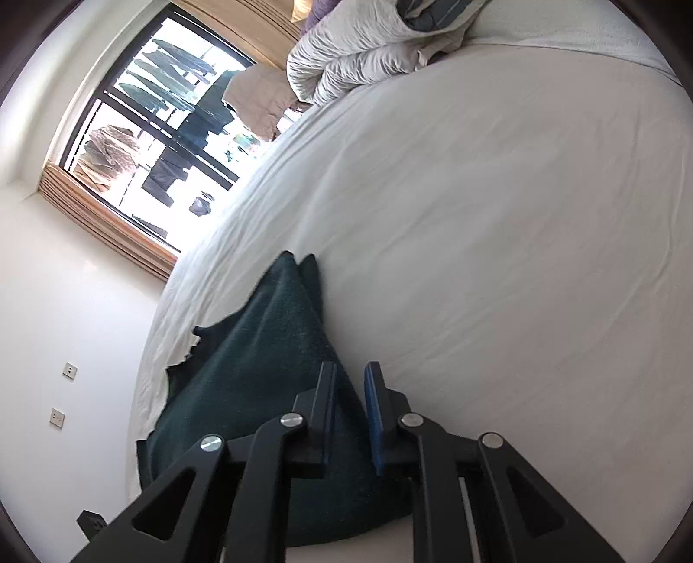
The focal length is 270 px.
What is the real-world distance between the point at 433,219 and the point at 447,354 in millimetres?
100

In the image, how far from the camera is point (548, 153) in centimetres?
12.5

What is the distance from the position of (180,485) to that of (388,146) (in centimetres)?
33.9

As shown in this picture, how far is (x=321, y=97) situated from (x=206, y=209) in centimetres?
234.5

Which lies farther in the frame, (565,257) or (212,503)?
(565,257)

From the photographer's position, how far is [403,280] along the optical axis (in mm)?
165

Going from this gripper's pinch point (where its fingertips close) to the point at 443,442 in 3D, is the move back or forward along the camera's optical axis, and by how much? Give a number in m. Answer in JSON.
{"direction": "back", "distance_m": 0.066}

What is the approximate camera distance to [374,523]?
86 millimetres

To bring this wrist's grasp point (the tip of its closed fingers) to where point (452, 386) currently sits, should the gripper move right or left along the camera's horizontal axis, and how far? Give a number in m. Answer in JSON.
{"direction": "right", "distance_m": 0.047}

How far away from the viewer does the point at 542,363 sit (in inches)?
3.43

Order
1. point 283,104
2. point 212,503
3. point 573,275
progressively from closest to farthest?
point 212,503 → point 573,275 → point 283,104

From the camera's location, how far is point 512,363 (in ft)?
0.318

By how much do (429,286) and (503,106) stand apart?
0.213 m

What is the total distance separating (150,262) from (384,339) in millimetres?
2090

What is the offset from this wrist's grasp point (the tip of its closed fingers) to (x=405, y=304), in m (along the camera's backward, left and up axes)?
(-0.024, -0.033, 0.035)

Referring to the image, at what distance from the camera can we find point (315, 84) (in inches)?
28.78

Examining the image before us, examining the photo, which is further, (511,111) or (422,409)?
(511,111)

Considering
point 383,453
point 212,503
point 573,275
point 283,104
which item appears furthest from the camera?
point 283,104

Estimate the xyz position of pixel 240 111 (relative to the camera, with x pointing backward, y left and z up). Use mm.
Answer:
(-1251, 657, 1172)

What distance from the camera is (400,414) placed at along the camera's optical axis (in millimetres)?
83

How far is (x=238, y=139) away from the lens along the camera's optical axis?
2279mm

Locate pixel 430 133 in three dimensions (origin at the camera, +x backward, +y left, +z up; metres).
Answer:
(-0.236, -0.089, 0.179)

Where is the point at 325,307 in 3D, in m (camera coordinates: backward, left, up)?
(-0.201, 0.016, -0.005)

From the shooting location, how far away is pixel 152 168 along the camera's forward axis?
202.6 cm

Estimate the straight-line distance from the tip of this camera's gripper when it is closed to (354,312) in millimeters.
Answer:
56

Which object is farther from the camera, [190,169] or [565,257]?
[190,169]

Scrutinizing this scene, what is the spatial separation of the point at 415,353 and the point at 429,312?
24 millimetres
